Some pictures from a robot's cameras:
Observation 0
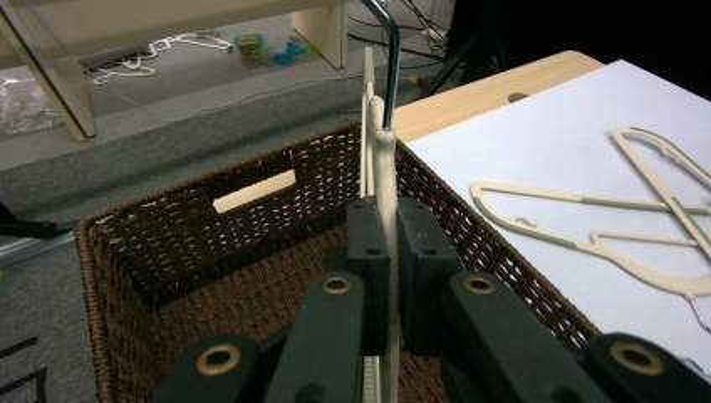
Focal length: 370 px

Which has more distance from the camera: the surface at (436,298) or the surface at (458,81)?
surface at (458,81)

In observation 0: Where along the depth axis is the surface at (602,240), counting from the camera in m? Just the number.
0.41

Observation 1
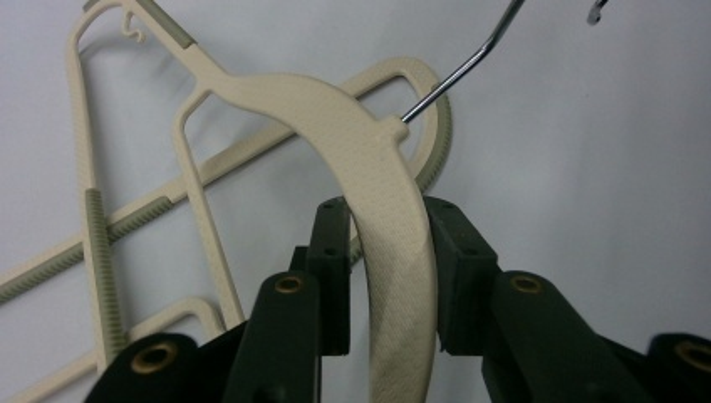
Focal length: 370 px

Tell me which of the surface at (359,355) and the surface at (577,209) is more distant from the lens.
surface at (577,209)

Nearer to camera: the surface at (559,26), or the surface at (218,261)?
surface at (218,261)

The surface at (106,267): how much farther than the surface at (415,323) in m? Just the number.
0.07

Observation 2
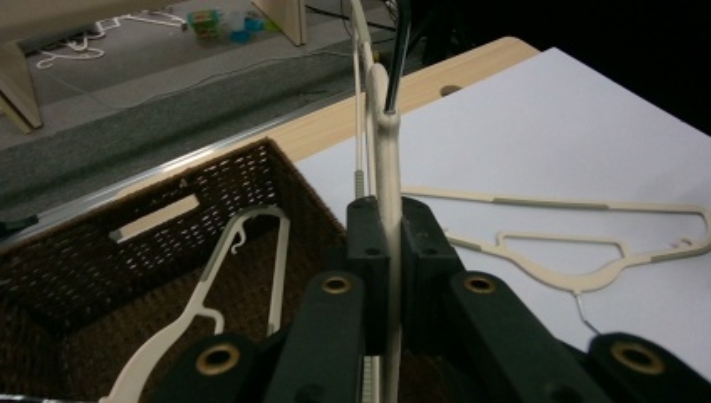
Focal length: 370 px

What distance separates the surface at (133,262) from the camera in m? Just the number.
0.36

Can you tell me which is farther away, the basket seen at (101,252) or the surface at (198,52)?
surface at (198,52)

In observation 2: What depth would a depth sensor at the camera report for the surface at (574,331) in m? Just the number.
0.38

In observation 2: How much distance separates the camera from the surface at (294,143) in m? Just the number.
0.55

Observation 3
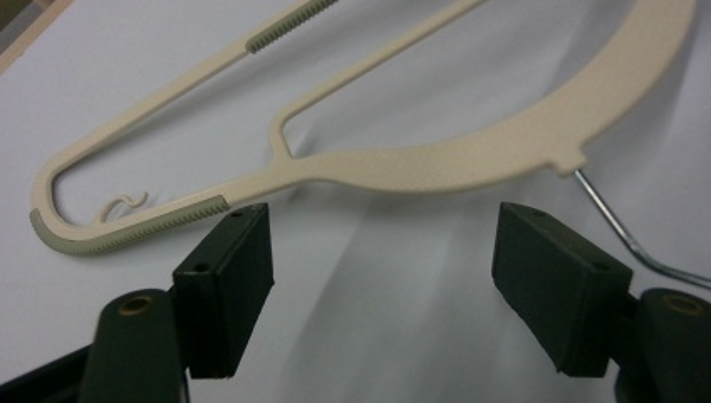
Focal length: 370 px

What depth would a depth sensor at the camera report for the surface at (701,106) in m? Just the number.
0.12

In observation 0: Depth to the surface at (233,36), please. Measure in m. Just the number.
2.09

